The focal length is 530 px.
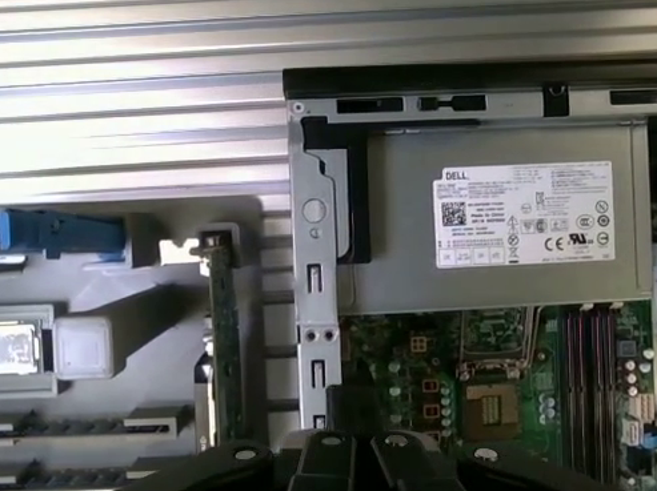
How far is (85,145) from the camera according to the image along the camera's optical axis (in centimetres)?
37.2

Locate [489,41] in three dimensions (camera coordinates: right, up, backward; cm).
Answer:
(11.5, 14.6, -37.7)

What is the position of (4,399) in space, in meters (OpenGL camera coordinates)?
(-0.231, -0.110, -0.366)

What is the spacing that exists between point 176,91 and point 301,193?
21.3cm

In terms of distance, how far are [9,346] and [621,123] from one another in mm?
388

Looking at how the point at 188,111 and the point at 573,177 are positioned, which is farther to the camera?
the point at 188,111

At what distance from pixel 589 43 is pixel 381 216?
263 mm

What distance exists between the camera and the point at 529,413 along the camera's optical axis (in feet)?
1.23

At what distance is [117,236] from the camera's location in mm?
324

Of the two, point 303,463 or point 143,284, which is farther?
point 143,284

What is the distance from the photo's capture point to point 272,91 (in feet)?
1.23

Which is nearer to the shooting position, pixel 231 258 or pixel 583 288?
pixel 583 288

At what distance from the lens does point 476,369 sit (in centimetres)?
36.8

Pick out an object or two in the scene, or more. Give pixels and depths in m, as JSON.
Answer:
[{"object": "ram", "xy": [76, 426], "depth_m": 0.361}, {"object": "grey holder", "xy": [143, 316], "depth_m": 0.300}, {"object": "desk", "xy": [89, 48], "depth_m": 0.371}]

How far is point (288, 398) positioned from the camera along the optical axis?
0.38 metres

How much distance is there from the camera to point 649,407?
36.5 centimetres

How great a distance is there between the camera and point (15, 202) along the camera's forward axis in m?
0.37

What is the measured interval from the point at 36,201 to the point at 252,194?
0.511 ft
